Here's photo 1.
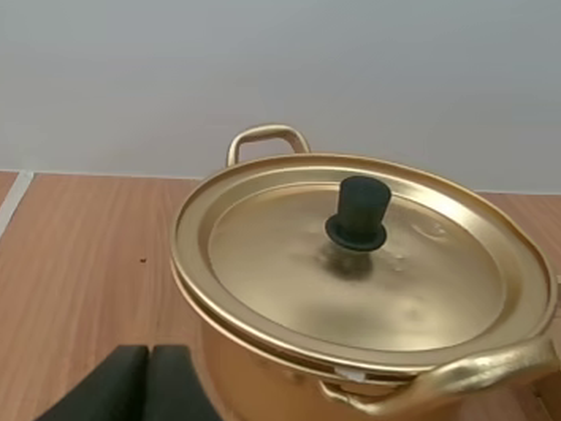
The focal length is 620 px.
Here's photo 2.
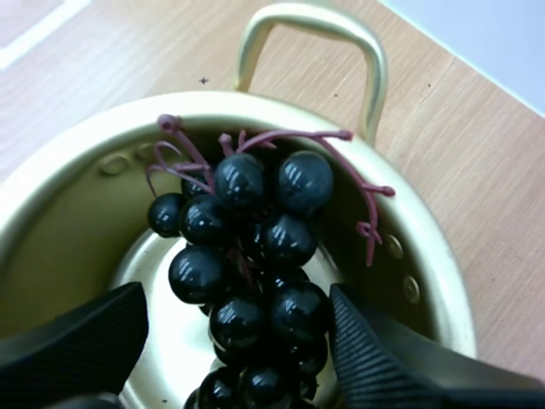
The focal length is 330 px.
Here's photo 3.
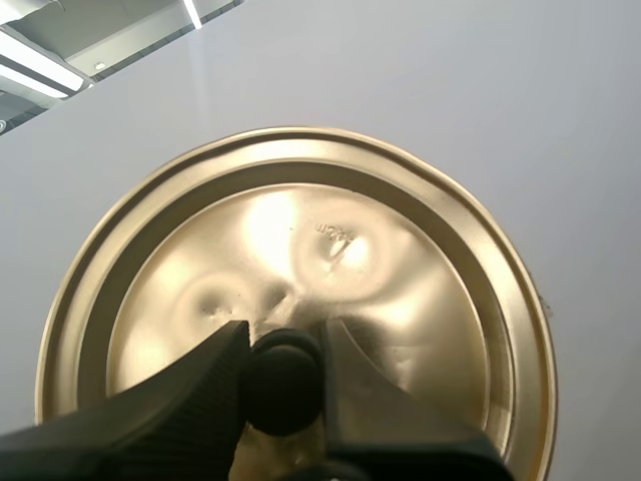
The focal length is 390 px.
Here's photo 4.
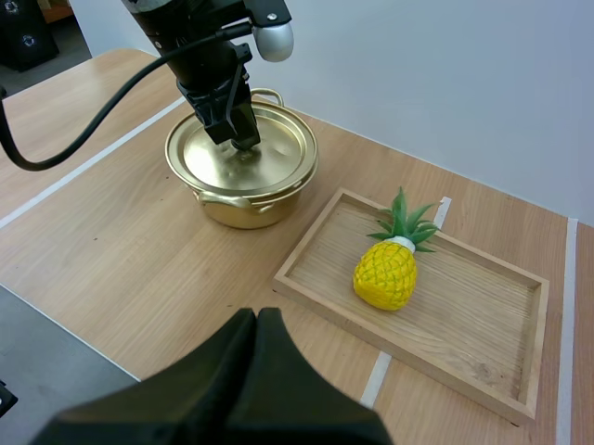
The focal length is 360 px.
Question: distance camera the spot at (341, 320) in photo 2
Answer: About 9.9 centimeters.

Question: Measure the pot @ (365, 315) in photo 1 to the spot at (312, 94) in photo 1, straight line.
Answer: 25.4 centimeters or so.

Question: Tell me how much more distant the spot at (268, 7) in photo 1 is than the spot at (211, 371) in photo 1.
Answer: It's 13.9 centimeters deeper.

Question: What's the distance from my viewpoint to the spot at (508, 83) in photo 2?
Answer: Roughly 19.0 centimeters.

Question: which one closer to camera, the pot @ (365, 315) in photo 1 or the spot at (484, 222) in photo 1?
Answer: The pot @ (365, 315) in photo 1 is closer to the camera.

